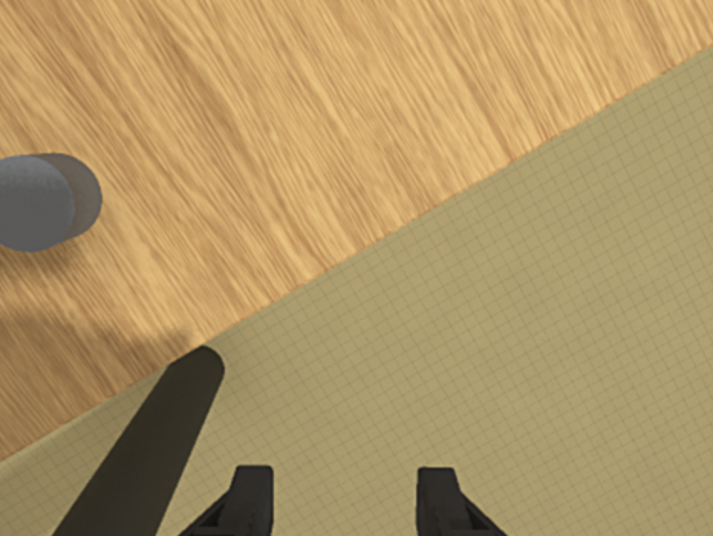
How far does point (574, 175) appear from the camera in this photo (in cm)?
96.2

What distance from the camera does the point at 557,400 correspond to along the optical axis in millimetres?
1050

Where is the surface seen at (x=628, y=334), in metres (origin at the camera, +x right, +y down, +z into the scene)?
(0.465, 0.112, 1.029)

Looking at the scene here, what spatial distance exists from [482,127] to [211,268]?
0.595 feet

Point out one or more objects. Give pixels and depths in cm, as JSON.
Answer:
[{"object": "cylinder", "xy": [37, 201], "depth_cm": 30.4}]

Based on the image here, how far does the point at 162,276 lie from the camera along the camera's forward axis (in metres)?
0.355

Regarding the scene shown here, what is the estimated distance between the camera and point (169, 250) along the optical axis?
35.2 centimetres

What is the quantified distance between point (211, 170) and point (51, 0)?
4.99 inches

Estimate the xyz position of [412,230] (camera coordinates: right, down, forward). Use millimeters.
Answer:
(92, -63, 970)

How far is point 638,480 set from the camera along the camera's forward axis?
42.99 inches

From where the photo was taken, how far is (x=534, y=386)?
104.2cm

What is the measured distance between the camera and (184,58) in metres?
0.327

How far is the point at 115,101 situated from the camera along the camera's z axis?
0.331m
